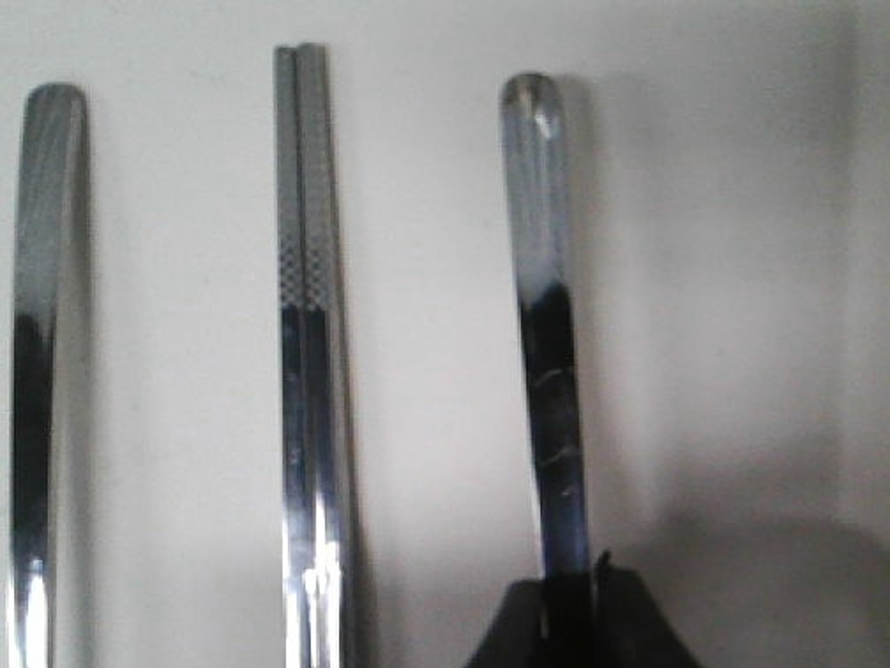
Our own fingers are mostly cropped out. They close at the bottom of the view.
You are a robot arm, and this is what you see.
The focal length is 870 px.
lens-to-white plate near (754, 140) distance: 12.8 cm
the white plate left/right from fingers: right: 2.5 cm
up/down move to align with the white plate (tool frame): up: 6.2 cm
